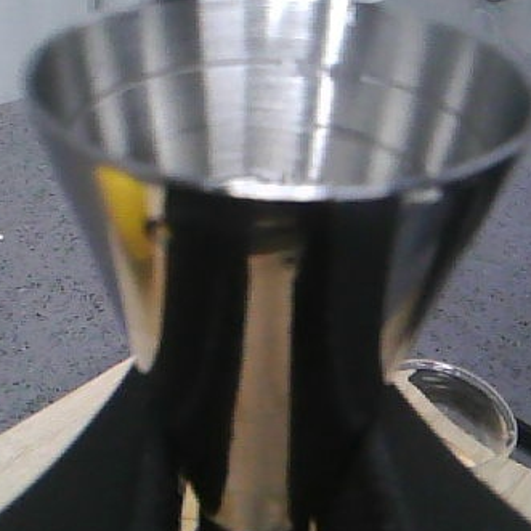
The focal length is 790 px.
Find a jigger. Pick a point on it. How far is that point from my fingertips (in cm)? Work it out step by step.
Where the fingertips would meet: pixel (255, 384), depth ≈ 11.6 cm
Jigger: pixel (283, 161), depth ≈ 11.6 cm
Ahead = object depth − fingertip depth = 11.6 − 11.6 = 0.0 cm
Right of the fingertips ≈ 0.4 cm
Down from the fingertips ≈ -3.3 cm
Distance = √(ahead² + right² + down²) = √(0.0² + 0.4² + (-3.3)²) = 3.3 cm
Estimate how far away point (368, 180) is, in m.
0.113
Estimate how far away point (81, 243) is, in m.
0.472
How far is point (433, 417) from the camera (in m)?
0.345
